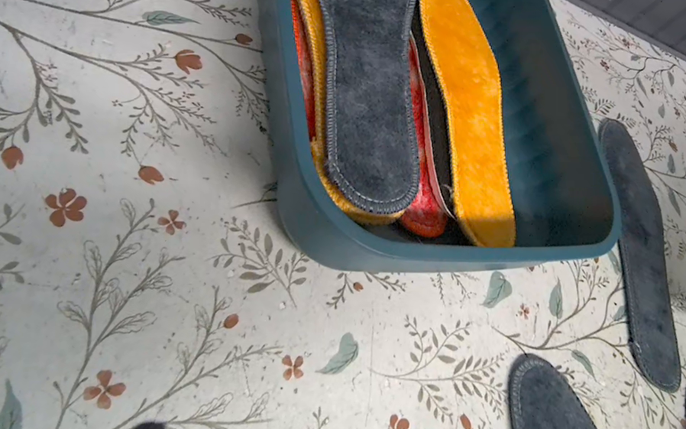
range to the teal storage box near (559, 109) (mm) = 377
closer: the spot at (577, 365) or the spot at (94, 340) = spot at (94, 340)
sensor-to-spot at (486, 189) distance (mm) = 351
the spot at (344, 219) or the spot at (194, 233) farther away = spot at (194, 233)
